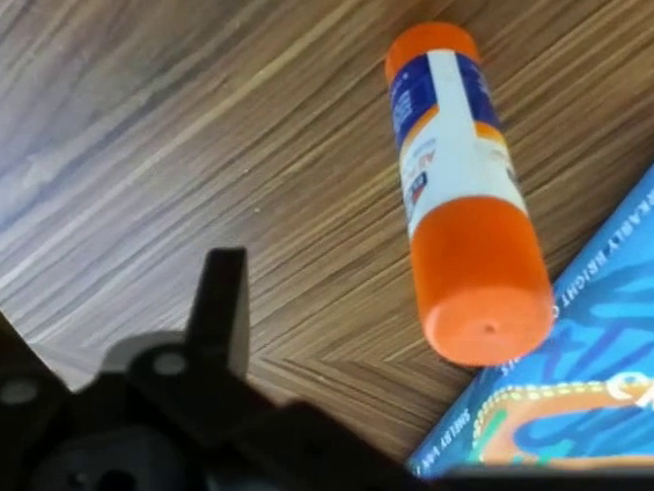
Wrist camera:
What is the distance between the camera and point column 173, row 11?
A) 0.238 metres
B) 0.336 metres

A) 0.238 metres

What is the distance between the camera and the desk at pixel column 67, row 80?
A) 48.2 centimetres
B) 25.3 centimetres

B) 25.3 centimetres

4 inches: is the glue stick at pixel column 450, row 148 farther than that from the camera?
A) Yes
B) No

A) Yes

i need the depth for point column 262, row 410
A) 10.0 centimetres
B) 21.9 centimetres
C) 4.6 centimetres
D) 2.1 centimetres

A) 10.0 centimetres

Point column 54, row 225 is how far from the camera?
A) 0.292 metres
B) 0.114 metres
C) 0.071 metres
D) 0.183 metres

A) 0.292 metres

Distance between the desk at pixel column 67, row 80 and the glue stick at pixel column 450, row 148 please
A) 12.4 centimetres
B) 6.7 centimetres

A) 12.4 centimetres

